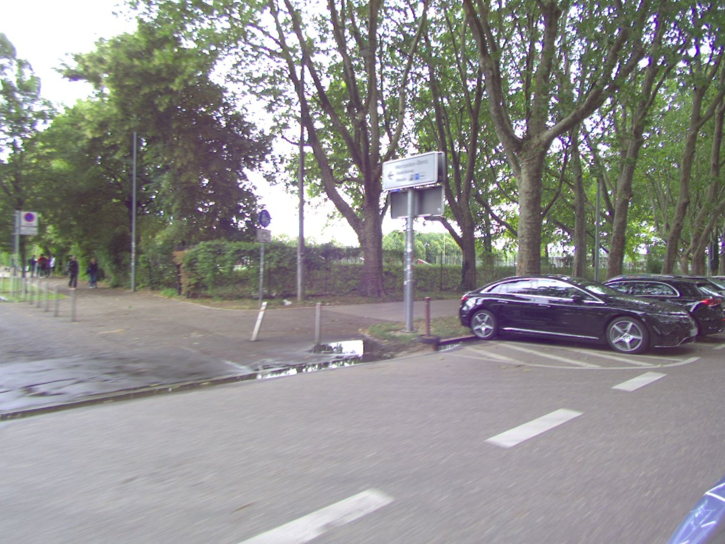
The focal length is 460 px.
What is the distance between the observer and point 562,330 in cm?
993

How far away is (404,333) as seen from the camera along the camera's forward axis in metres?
10.7

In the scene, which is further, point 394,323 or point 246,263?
point 246,263

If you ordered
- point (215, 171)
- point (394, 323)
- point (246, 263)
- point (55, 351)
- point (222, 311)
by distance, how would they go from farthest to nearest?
1. point (215, 171)
2. point (246, 263)
3. point (222, 311)
4. point (394, 323)
5. point (55, 351)

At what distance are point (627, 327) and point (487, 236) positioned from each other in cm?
3296

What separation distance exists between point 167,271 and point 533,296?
16.5 meters

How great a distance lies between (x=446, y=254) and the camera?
25.0 m

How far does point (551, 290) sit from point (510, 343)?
7.80 ft

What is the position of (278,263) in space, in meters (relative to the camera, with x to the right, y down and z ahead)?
(-3.21, -0.31, 17.44)

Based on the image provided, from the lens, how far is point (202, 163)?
1896 cm

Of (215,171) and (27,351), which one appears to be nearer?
(27,351)

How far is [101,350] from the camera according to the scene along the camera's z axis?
8582mm

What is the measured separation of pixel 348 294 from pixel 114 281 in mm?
13593

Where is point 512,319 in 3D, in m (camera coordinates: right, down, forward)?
(3.43, 1.05, 10.63)

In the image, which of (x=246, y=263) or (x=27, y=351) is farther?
(x=246, y=263)

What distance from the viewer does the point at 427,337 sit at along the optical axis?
10.2 metres

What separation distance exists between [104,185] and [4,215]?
4731mm

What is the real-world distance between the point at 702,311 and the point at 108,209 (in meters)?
30.4

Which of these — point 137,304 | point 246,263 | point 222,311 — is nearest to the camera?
point 222,311

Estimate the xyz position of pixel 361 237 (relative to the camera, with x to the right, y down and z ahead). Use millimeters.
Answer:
(-44, -1467, 19899)

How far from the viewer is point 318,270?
19246mm

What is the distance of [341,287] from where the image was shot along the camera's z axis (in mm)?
20250

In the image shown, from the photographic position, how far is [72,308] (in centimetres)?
1482
